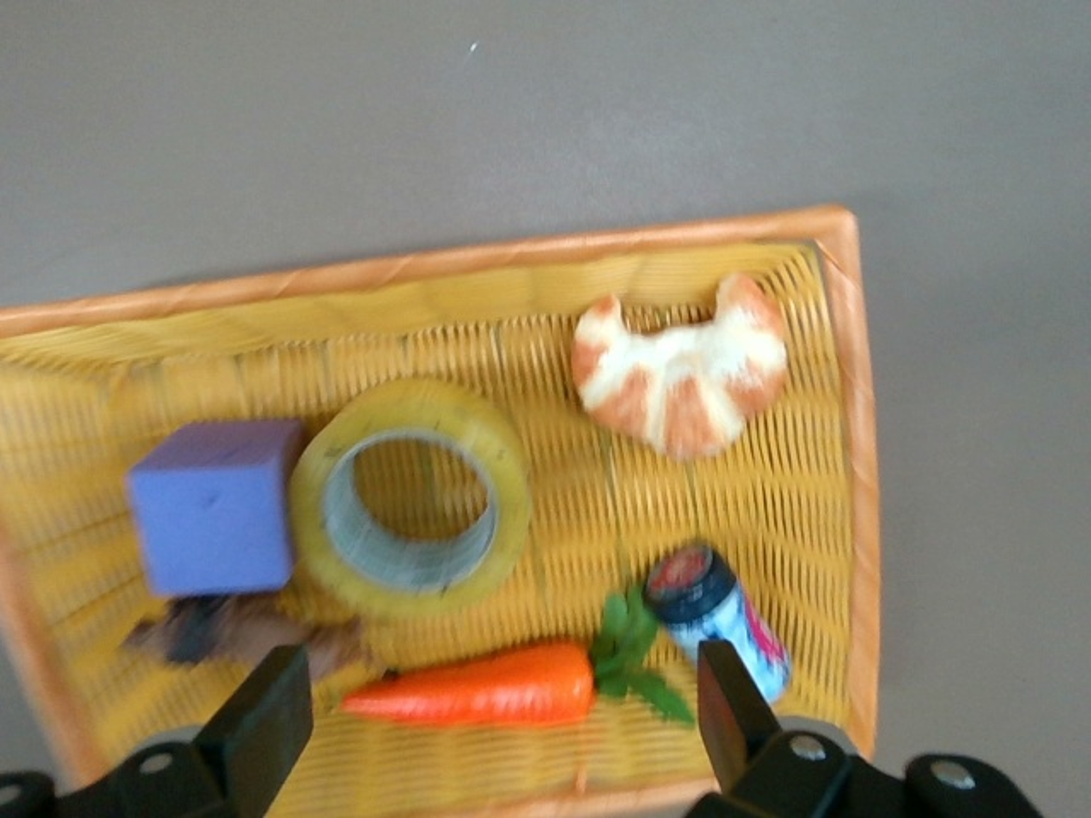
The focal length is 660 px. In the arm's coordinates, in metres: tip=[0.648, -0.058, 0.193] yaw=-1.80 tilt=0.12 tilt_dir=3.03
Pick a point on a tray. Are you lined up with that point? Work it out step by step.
Tray: at (104, 375)
Spot straight below the gripper: (517, 466)
Gap right in the image ≈ -0.200 m
Gap up in the image ≈ 0.041 m
Image right, in the arm's axes = (cos(yaw), sin(yaw)) = (cos(-1.80), sin(-1.80)) = (-0.227, -0.974)
Image up, in the arm's axes = (-sin(yaw), cos(yaw)) = (0.974, -0.227)
Move = gap right × image right + gap up × image up = -0.200 × (-0.227, -0.974) + 0.041 × (0.974, -0.227) = (0.085, 0.185) m
Goal = tip + move = (0.648, -0.058) + (0.085, 0.185) = (0.733, 0.127) m
Length of the move = √(0.085² + 0.185²) = 0.204 m
Lined up (within 0.02 m)? 0.204 ≥ 0.02, so no
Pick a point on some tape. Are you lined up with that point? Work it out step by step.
Tape: at (380, 571)
Spot straight below the gripper: (517, 466)
Gap right in the image ≈ -0.069 m
Gap up in the image ≈ -0.056 m
Image right, in the arm's axes = (cos(yaw), sin(yaw)) = (cos(-1.80), sin(-1.80)) = (-0.227, -0.974)
Image up, in the arm's axes = (-sin(yaw), cos(yaw)) = (0.974, -0.227)
Move = gap right × image right + gap up × image up = -0.069 × (-0.227, -0.974) + (-0.056) × (0.974, -0.227) = (-0.039, 0.080) m
Goal = tip + move = (0.648, -0.058) + (-0.039, 0.080) = (0.609, 0.022) m
Length of the move = √((-0.039)² + 0.080²) = 0.089 m
Lined up (within 0.02 m)? 0.089 ≥ 0.02, so no
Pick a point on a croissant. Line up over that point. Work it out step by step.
Croissant: at (679, 387)
Spot straight below the gripper: (517, 466)
Gap right in the image ≈ 0.073 m
Gap up in the image ≈ 0.036 m
Image right, in the arm's axes = (cos(yaw), sin(yaw)) = (cos(-1.80), sin(-1.80)) = (-0.227, -0.974)
Image up, in the arm's axes = (-sin(yaw), cos(yaw)) = (0.974, -0.227)
Move = gap right × image right + gap up × image up = 0.073 × (-0.227, -0.974) + 0.036 × (0.974, -0.227) = (0.018, -0.079) m
Goal = tip + move = (0.648, -0.058) + (0.018, -0.079) = (0.666, -0.137) m
Length of the move = √(0.018² + (-0.079)²) = 0.081 m
Lined up before moving (within 0.02 m)? 0.081 ≥ 0.02, so no
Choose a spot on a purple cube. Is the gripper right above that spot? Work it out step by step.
Purple cube: at (210, 489)
Spot straight below the gripper: (517, 466)
Gap right in the image ≈ -0.132 m
Gap up in the image ≈ -0.001 m
Image right, in the arm's axes = (cos(yaw), sin(yaw)) = (cos(-1.80), sin(-1.80)) = (-0.227, -0.974)
Image up, in the arm's axes = (-sin(yaw), cos(yaw)) = (0.974, -0.227)
Move = gap right × image right + gap up × image up = -0.132 × (-0.227, -0.974) + (-0.001) × (0.974, -0.227) = (0.029, 0.129) m
Goal = tip + move = (0.648, -0.058) + (0.029, 0.129) = (0.677, 0.071) m
Length of the move = √(0.029² + 0.129²) = 0.132 m
Lined up (within 0.02 m)? 0.132 ≥ 0.02, so no
